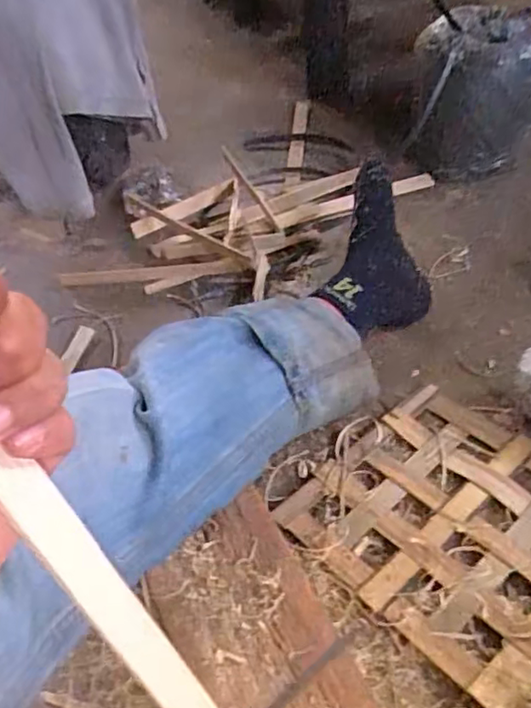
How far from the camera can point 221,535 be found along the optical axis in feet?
1.63

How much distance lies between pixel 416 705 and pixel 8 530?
1.155 feet

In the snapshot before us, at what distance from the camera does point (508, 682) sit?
1.395 feet

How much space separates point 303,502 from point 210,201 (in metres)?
0.54

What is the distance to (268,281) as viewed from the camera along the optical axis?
818mm

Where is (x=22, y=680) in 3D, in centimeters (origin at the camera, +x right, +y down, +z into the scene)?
(-13.8, 18.5, 34.4)

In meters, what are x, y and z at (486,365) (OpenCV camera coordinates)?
(0.239, 0.013, 0.659)

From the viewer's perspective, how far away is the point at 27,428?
0.21 meters

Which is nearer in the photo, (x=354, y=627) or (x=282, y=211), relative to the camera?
(x=354, y=627)

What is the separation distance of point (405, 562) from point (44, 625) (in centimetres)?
28.6

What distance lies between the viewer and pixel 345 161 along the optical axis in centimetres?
103.7

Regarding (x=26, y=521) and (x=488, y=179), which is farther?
(x=488, y=179)

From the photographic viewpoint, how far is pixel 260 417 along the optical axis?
20.10 inches

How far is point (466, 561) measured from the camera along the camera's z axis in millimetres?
498

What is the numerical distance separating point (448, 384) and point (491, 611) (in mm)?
247

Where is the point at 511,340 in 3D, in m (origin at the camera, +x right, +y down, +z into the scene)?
(0.276, -0.015, 0.687)

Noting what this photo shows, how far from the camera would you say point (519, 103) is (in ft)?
2.79

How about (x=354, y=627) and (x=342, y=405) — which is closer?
(x=354, y=627)

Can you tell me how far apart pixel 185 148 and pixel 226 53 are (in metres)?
0.47

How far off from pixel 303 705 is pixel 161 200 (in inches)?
30.77

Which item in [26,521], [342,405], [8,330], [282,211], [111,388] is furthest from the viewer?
[282,211]

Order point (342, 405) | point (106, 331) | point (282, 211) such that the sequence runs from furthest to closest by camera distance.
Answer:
point (282, 211), point (106, 331), point (342, 405)

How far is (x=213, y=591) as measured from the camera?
1.521 ft
